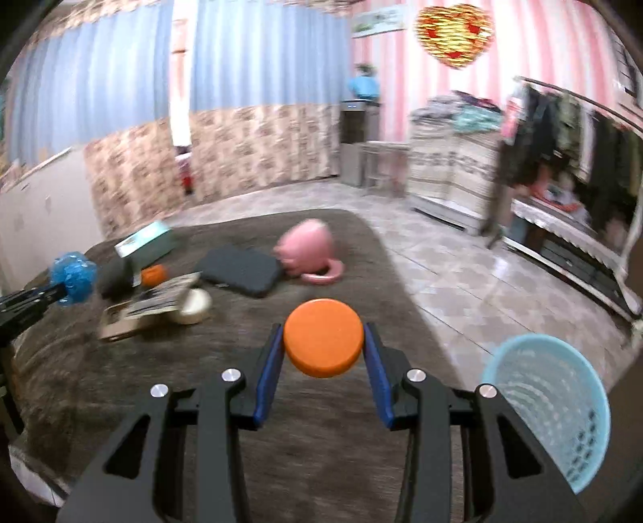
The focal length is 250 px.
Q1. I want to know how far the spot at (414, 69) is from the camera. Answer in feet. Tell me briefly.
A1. 6.1 ft or so.

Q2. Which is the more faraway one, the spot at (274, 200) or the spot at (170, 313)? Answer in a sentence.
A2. The spot at (274, 200) sits farther back.

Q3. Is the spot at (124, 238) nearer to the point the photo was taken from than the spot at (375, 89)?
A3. yes

